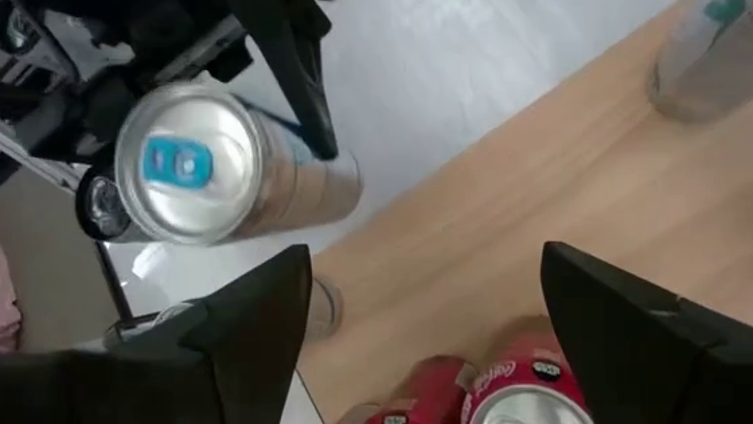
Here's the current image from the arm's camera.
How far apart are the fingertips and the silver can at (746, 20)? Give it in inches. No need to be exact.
6in
